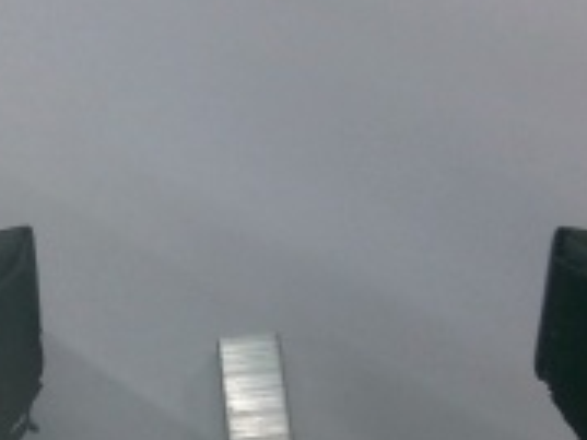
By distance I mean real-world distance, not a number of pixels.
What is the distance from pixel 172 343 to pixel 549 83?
0.114 m

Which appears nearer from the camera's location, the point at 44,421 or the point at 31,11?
the point at 44,421

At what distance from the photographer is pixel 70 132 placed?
0.175 meters

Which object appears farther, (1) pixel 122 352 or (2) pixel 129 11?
(2) pixel 129 11

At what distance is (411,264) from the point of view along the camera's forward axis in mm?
161

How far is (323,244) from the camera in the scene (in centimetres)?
16.3

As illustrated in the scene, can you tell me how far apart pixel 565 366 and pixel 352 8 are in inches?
5.05

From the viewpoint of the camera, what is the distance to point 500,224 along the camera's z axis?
0.544 ft

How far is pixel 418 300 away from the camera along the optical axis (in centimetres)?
15.7

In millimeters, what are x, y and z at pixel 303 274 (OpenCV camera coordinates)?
(2, 12, 159)

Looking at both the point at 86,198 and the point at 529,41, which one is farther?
the point at 529,41

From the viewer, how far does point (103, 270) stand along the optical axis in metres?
0.158

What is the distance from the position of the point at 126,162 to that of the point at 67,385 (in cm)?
5.6

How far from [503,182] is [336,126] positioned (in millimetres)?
41

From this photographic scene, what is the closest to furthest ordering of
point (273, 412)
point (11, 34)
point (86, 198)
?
point (273, 412) → point (86, 198) → point (11, 34)

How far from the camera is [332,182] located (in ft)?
0.558

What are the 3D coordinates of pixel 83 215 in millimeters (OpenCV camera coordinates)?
(-50, -1, 164)

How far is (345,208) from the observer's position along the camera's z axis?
0.167 metres

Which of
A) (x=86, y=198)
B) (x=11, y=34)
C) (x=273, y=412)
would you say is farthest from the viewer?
(x=11, y=34)

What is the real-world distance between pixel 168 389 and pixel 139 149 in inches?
2.39

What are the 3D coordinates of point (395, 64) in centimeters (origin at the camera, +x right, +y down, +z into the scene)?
(2.6, -4.0, 18.8)

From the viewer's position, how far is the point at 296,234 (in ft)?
0.537
